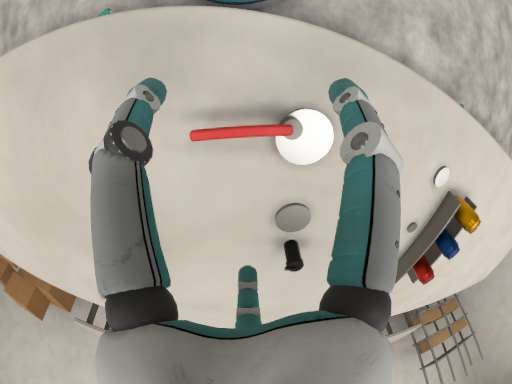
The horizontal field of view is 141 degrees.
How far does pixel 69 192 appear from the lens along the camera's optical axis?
342 mm

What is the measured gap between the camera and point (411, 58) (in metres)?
0.85

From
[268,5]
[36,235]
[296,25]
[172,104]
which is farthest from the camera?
[268,5]

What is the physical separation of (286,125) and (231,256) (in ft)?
1.09

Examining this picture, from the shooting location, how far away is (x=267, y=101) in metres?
0.27

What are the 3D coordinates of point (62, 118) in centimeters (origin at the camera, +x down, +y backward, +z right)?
(-13.6, -24.9, -35.8)

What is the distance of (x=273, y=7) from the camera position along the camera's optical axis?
752 mm

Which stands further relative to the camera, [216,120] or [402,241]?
[402,241]

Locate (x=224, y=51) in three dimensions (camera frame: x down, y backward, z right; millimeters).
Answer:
(-185, -228, -41)

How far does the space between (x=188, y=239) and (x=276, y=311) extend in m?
0.47

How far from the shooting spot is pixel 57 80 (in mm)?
207

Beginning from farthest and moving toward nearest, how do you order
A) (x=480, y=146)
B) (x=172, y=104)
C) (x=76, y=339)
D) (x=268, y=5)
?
(x=76, y=339) → (x=268, y=5) → (x=480, y=146) → (x=172, y=104)

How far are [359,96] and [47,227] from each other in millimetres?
789

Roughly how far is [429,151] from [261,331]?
467mm

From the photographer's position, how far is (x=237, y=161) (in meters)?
0.33

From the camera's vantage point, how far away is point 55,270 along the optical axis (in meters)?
0.57

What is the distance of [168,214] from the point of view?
384 millimetres

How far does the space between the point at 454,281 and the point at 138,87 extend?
1.70 metres

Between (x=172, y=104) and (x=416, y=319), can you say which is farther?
(x=416, y=319)

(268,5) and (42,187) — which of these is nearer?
(42,187)

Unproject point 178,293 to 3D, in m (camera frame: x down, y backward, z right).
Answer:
(0.324, -0.578, -0.247)

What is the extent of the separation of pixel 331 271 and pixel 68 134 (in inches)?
17.79

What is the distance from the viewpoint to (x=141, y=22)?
0.19m
